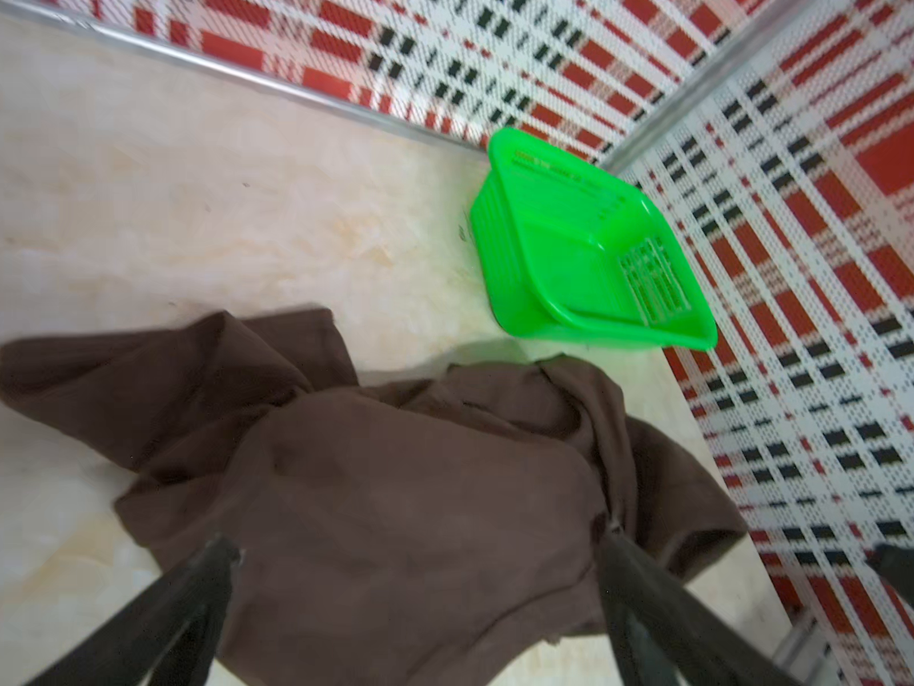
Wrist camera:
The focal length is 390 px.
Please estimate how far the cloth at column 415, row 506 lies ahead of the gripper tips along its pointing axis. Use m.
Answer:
Approx. 0.106 m
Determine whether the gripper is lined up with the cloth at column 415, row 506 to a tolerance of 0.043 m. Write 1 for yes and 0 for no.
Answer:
0
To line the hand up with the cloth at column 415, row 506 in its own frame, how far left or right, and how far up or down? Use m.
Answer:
0.003 m right; 0.105 m down
